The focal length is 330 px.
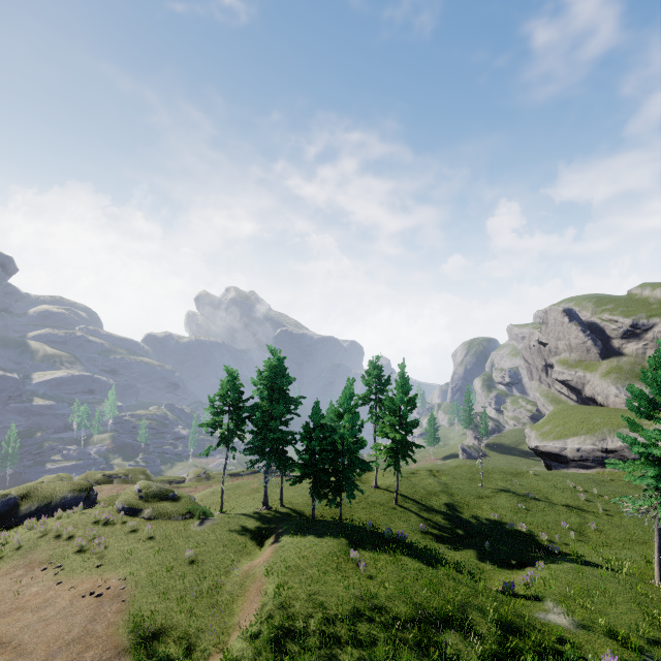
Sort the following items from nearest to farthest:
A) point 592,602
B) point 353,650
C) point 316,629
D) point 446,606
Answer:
1. point 353,650
2. point 316,629
3. point 446,606
4. point 592,602

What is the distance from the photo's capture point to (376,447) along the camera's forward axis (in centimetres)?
3291

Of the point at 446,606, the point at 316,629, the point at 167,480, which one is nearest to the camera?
the point at 316,629

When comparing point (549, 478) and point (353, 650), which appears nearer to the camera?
point (353, 650)

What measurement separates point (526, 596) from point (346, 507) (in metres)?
15.1

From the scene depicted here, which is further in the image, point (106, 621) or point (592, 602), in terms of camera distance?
point (592, 602)

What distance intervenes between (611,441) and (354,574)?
1834 inches

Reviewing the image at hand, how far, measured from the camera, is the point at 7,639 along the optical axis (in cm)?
1513

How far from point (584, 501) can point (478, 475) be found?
400 inches

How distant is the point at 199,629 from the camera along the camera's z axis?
15.8 metres

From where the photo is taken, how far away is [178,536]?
2314cm

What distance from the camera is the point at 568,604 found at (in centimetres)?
1684

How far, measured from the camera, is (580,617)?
16031 mm

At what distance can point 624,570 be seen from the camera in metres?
19.8

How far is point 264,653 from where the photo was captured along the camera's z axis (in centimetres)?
1305

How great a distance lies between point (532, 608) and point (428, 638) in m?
6.81

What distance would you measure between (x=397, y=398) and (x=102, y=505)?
86.6ft

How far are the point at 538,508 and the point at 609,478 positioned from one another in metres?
16.6

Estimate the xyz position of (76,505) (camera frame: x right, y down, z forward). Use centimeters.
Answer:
(-2178, 1504, 2839)

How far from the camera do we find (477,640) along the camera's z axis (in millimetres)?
13820

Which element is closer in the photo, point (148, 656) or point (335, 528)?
point (148, 656)

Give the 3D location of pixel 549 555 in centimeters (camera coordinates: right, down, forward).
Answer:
(1595, 1632, 2402)

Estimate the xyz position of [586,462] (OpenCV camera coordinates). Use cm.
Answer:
(3628, 1869, 4691)
